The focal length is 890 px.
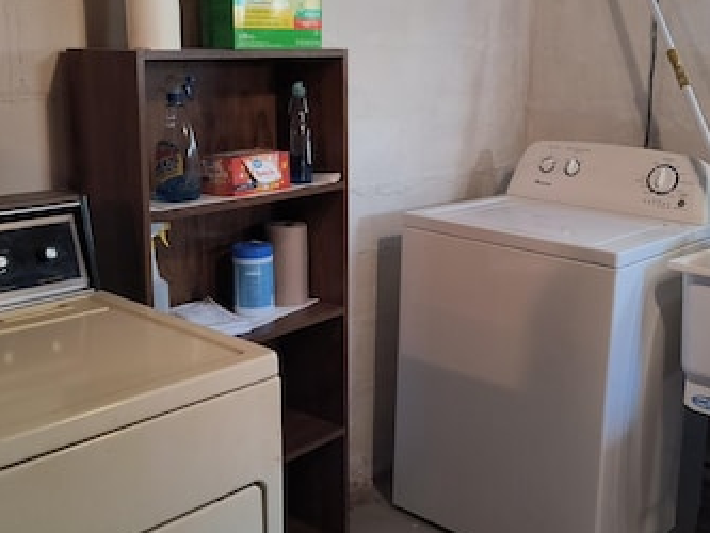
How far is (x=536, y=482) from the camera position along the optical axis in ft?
7.49

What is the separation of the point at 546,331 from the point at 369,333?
687 millimetres

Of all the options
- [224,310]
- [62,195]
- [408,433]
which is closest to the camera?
[62,195]

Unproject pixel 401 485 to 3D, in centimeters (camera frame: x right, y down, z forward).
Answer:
(14, 63, 263)

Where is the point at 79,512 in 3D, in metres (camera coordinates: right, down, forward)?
(-0.35, 0.32, 1.21)

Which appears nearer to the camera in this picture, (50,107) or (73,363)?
(73,363)

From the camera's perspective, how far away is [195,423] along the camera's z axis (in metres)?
1.33

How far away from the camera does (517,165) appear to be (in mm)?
2907

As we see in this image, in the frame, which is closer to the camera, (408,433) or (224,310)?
(224,310)

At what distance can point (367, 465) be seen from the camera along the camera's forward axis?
9.20 feet

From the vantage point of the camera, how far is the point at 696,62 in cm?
253

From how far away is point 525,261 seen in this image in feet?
7.14

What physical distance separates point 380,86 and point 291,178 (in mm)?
577

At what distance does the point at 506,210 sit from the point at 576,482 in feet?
2.54

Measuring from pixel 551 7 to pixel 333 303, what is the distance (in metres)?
1.33

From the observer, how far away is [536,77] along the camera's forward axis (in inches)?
116

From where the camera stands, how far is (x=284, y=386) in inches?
95.8

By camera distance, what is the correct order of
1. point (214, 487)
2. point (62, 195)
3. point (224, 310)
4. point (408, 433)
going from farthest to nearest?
point (408, 433) → point (224, 310) → point (62, 195) → point (214, 487)

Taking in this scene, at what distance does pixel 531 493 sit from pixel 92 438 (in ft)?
4.58

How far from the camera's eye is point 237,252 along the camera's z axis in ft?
6.98

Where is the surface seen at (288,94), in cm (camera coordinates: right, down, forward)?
(-16, -43, 222)

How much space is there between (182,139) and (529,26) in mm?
1419
